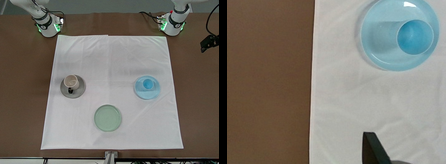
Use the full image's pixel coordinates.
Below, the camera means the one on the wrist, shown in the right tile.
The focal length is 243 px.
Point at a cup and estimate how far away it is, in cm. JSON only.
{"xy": [415, 37], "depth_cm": 54.4}
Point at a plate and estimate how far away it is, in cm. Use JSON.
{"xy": [386, 12], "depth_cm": 57.5}
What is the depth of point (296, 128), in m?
0.649
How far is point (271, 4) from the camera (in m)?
0.590
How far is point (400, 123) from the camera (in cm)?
63.1
